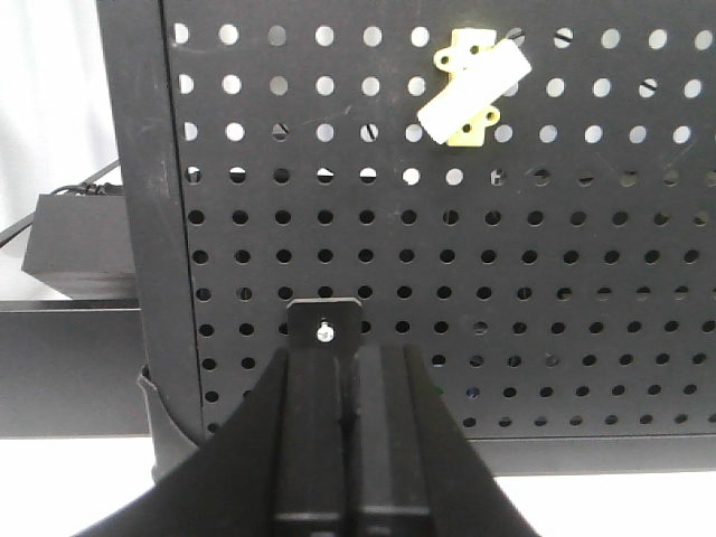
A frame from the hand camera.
range to the black box at (78, 247) - 25.7 centimeters
range to the cream bar-shaped knob at (472, 88) - 17.0 centimeters
range to pixel (154, 317) - 21.6 centimeters
range to pixel (589, 395) - 23.5 centimeters
range to pixel (678, 373) - 23.2 centimeters
range to pixel (597, 434) - 24.3 centimeters
less depth (pixel (57, 262) vs pixel (223, 326)) - pixel (223, 326)
